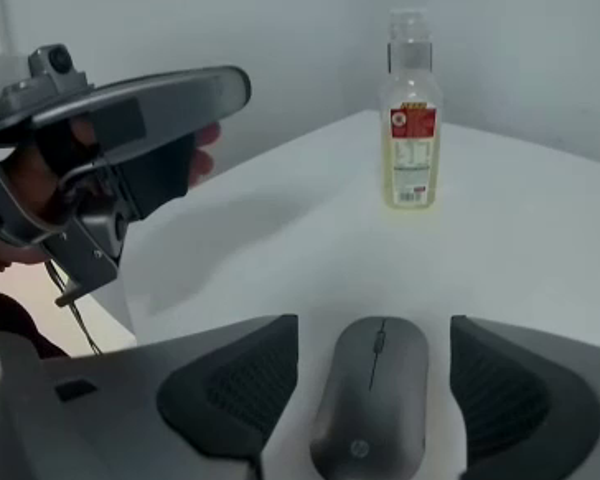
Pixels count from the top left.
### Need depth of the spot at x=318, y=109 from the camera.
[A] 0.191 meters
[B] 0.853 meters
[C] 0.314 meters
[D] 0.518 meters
[B]

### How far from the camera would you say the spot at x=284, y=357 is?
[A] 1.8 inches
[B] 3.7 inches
[B]

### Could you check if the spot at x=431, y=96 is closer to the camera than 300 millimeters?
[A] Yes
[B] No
[A]

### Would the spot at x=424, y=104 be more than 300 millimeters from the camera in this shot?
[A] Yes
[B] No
[B]

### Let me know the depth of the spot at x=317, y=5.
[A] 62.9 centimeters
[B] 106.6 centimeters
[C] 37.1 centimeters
[A]

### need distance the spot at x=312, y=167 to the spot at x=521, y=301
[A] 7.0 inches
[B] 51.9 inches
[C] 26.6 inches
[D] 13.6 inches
[D]

